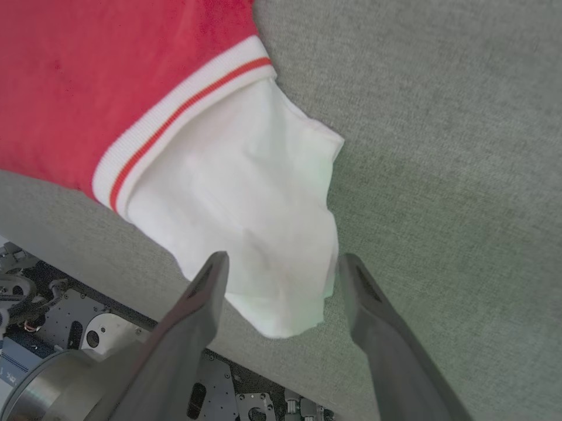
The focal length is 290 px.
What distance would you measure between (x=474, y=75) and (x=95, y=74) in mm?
197

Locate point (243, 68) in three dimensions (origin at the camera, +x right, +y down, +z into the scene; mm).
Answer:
(-18, -68, 143)

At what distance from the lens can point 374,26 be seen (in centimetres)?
13.9

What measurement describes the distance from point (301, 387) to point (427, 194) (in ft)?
0.44

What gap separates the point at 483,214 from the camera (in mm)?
133

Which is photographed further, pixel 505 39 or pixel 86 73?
pixel 86 73

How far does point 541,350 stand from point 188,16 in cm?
23.9

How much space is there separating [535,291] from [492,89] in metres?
0.10

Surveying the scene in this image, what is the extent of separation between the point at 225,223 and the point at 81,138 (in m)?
0.11

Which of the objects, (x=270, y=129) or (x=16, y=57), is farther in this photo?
(x=16, y=57)

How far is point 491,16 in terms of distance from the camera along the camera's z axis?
0.13m

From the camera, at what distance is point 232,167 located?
0.14 meters

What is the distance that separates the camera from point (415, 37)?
0.14 meters

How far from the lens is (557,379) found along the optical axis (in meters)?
0.13

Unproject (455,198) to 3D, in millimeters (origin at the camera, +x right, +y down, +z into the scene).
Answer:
(82, -6, 135)

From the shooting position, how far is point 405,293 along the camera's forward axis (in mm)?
144

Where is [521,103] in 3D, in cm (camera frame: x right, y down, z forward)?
(10.5, -4.7, 12.7)

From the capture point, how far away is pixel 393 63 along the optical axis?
138 millimetres

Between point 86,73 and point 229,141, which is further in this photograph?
point 86,73

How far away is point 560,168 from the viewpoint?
0.12m

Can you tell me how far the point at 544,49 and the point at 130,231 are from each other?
234mm
